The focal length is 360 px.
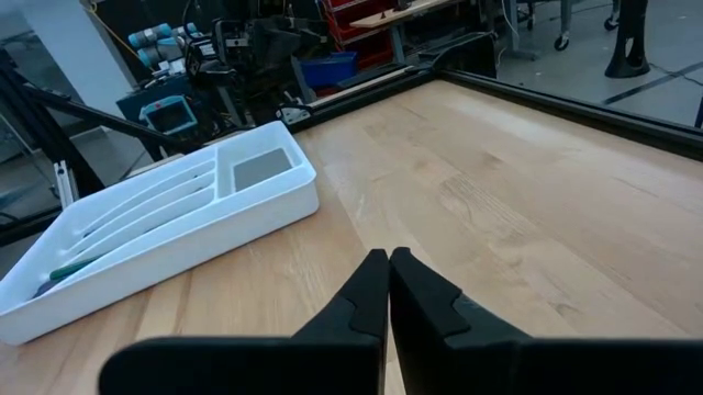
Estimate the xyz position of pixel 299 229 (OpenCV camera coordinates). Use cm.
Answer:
(-6.1, 3.5, 41.2)

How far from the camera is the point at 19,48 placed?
13.541 feet

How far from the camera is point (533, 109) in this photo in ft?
1.628

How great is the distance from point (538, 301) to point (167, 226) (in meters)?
0.393

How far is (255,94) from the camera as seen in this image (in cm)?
67.0

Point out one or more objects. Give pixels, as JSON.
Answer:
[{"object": "tray", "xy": [177, 209]}]

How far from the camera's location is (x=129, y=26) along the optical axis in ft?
13.190

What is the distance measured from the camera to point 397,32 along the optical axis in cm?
319.8

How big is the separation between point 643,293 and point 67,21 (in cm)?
566.0

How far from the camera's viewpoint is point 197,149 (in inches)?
26.75

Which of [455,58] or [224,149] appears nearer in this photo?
[224,149]

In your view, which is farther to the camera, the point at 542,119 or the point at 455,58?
the point at 455,58

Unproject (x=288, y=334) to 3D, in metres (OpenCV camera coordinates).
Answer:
(-0.052, 0.108, 0.286)

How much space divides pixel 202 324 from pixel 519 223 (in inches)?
11.84

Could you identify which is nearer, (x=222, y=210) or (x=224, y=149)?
(x=222, y=210)

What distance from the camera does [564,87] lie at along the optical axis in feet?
8.290

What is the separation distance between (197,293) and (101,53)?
5.239 meters

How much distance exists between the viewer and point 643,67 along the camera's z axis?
2.384m
